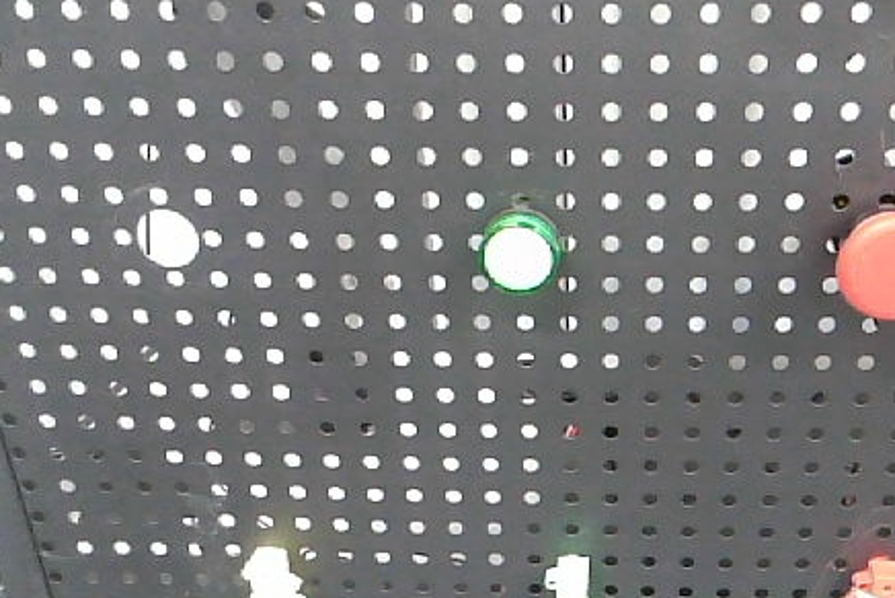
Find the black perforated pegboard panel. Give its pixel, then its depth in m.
(473, 335), 0.374 m
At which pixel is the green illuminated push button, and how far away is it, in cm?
(520, 251), 34.6 cm
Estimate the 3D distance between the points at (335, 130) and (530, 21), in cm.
7.6
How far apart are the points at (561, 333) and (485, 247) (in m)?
0.05
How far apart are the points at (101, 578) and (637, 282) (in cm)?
27.0
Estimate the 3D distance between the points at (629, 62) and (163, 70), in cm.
15.5
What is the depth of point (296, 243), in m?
0.36
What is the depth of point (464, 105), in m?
0.34
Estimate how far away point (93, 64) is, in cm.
33.7
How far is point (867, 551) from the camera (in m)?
0.41
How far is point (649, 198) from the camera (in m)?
0.35
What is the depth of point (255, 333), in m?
0.38
